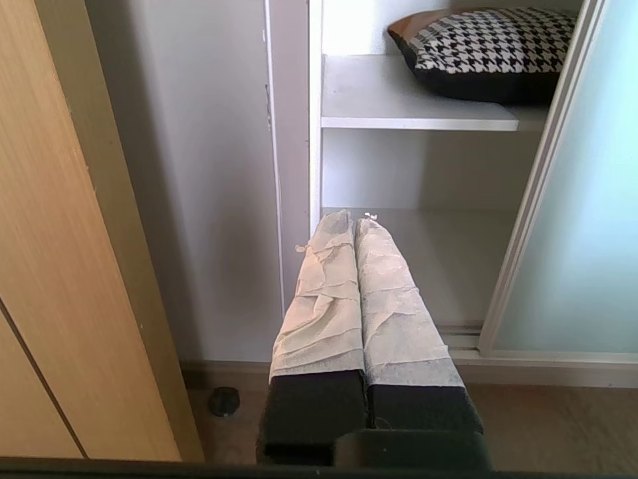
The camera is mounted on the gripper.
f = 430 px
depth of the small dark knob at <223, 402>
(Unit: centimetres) That's 83.5 centimetres.
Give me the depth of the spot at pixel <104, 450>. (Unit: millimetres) About 542 millimetres.
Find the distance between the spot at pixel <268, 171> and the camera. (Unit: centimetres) Approximately 62.8 centimetres.
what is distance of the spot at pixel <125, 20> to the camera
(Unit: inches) Looks like 20.2 inches.
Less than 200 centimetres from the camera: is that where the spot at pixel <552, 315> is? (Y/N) Y
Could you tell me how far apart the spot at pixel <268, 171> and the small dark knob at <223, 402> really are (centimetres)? Roughly 47.6 centimetres.
